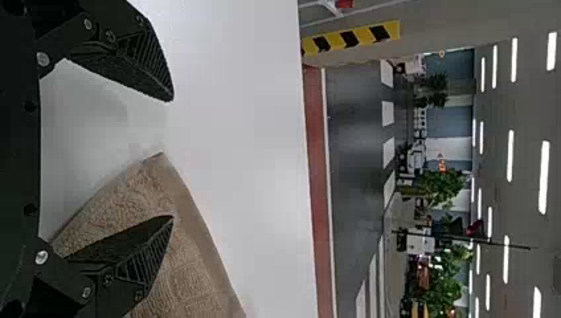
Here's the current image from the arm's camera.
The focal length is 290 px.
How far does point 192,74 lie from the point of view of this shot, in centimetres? Roughly 24.0 centimetres
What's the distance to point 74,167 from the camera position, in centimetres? Roughly 16.3 centimetres
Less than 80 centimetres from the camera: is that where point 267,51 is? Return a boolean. True
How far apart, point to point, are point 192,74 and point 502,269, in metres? Roughly 8.737 metres
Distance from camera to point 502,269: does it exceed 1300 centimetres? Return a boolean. False
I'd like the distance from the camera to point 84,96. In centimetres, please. Roughly 16.7 centimetres
